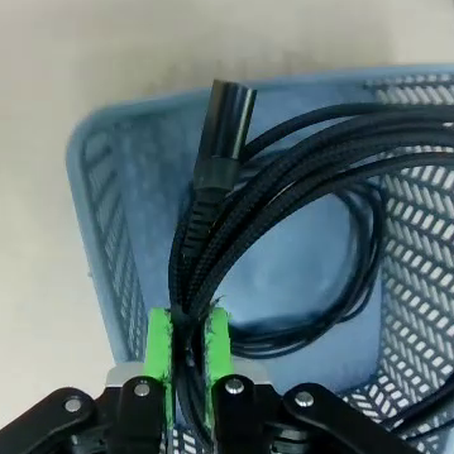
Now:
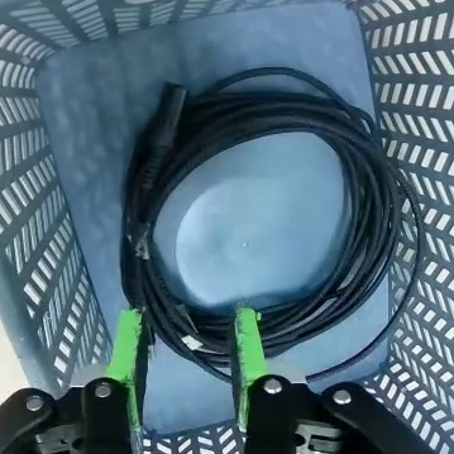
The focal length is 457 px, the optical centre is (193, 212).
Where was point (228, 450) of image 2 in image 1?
hidden
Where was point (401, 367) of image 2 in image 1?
[388, 379]
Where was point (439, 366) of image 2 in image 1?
[418, 379]
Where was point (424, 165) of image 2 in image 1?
[414, 221]
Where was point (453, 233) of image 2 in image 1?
[433, 276]
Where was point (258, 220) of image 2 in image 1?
[280, 257]
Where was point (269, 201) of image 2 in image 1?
[290, 242]
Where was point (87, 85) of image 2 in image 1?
[153, 143]
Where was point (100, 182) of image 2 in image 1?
[157, 222]
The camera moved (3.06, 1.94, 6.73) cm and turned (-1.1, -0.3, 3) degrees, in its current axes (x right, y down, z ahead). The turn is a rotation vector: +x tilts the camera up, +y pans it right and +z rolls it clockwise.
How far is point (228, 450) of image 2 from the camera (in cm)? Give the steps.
Same point in image 1: hidden, so can't triangulate
Depth ≈ 29.7 cm
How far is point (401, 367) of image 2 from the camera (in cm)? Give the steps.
Same point in image 1: (388, 379)
Lens distortion: too large to triangulate
Depth ≈ 31.0 cm
